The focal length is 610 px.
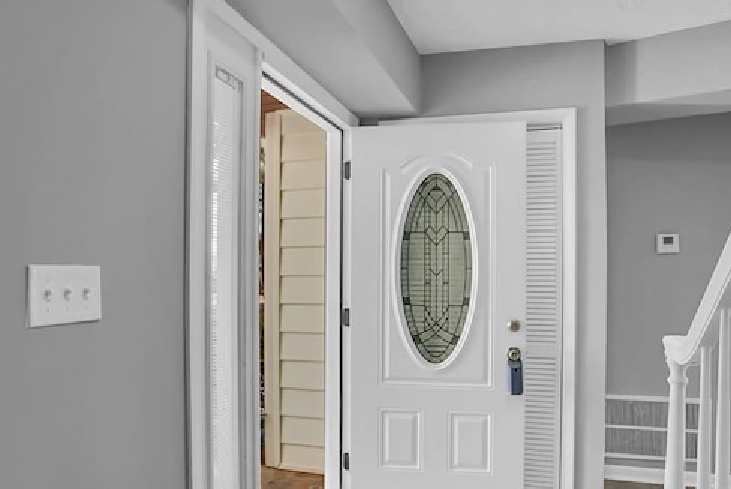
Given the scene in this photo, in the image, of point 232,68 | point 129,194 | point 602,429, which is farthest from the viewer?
point 602,429

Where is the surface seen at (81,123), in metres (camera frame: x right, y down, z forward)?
(-0.60, -0.25, 1.32)

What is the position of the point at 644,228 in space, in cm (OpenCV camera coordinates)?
(169, -9, 358)

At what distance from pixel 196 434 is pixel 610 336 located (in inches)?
108

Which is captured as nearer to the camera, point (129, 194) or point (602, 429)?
point (129, 194)

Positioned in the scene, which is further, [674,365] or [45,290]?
[674,365]

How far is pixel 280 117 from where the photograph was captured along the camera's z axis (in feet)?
12.5

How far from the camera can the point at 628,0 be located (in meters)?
2.52

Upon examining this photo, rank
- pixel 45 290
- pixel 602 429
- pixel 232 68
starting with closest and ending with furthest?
pixel 45 290 < pixel 232 68 < pixel 602 429

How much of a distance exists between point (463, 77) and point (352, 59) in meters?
0.91

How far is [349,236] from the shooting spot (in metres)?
3.12

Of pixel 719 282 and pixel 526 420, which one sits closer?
pixel 719 282

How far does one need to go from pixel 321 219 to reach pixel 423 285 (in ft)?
3.09

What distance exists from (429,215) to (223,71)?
1420 millimetres

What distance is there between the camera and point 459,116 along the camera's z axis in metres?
3.12

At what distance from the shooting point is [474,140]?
297 centimetres

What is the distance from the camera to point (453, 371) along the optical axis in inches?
116

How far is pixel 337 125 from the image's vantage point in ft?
10.2

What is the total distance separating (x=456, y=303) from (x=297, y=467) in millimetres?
1608

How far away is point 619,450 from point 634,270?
1.10 metres

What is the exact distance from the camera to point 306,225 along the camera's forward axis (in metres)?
3.75

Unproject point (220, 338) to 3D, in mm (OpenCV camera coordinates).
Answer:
(-456, 298, 1933)

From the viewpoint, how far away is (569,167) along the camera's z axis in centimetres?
296
